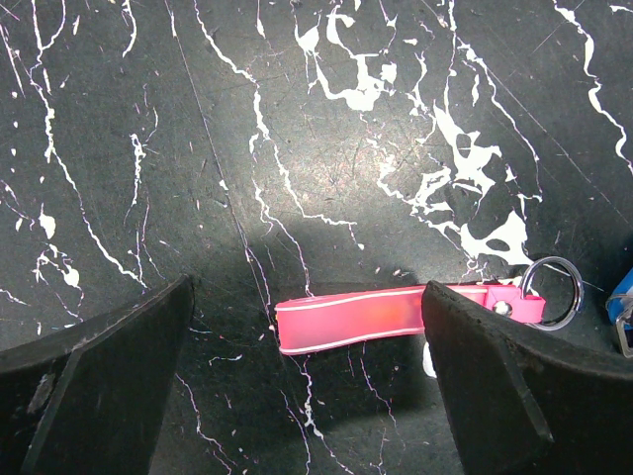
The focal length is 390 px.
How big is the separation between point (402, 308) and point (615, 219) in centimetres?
9.8

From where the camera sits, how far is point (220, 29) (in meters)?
0.150

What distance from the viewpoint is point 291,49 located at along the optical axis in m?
0.151

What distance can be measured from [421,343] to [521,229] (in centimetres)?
6.2

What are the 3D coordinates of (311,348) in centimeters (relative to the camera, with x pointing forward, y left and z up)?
(14.0, -0.1, -3.9)

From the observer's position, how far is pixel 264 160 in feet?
0.498

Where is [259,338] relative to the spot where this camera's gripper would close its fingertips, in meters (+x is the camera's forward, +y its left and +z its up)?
(0.004, 0.018, -0.020)

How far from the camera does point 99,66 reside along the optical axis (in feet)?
0.486

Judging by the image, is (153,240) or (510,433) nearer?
(510,433)

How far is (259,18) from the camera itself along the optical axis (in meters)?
0.151

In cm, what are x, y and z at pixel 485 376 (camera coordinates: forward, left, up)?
(9.5, -4.4, -3.4)

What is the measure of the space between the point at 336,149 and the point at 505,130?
6.9cm

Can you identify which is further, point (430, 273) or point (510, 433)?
point (430, 273)

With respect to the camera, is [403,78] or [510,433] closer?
[510,433]

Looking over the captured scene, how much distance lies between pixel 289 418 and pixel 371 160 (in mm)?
107

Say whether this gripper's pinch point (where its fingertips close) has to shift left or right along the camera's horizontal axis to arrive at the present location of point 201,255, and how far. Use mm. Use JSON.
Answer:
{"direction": "left", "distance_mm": 40}

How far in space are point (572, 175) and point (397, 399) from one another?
0.116 metres

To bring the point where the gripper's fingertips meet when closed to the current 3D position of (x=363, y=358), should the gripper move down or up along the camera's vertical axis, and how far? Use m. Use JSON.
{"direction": "down", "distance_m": 0.028}

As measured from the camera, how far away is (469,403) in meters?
0.105

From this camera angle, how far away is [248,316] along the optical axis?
153mm

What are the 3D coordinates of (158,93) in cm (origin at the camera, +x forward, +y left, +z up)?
(14.9, 5.8, 5.7)

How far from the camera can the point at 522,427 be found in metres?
0.079

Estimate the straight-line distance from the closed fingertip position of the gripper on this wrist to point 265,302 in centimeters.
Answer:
1.7

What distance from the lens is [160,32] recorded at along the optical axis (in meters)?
0.149

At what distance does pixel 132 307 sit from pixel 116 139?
7.4 cm
